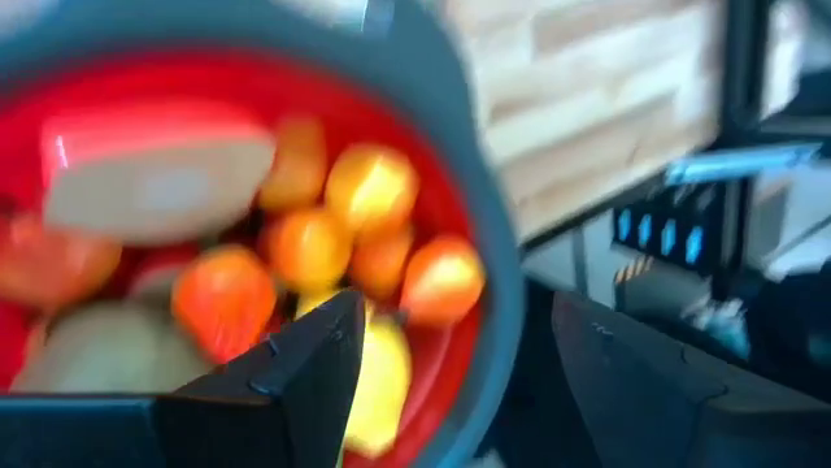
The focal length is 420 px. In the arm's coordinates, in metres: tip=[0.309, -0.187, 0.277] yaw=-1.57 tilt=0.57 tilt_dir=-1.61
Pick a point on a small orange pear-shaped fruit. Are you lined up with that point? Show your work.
Small orange pear-shaped fruit: pixel (373, 177)
Spot straight below the gripper: (362, 243)
Error right in the image: about 0.002 m
Error up in the image: about 0.025 m
Image right, in the arm's axes = (cos(yaw), sin(yaw)) = (cos(-1.57), sin(-1.57)) = (0.001, -1.000)
Image up, in the arm's axes = (-sin(yaw), cos(yaw)) = (1.000, 0.001)
Move = error right * image right + error up * image up = 0.002 * (0.001, -1.000) + 0.025 * (1.000, 0.001) = (0.025, -0.002) m
Target = tip + move = (0.309, -0.187) + (0.025, -0.002) = (0.334, -0.189) m
Length of the move = sqrt(0.025^2 + (-0.002)^2) = 0.025 m
Lined up (within 0.02 m)? 0.025 >= 0.02, so no
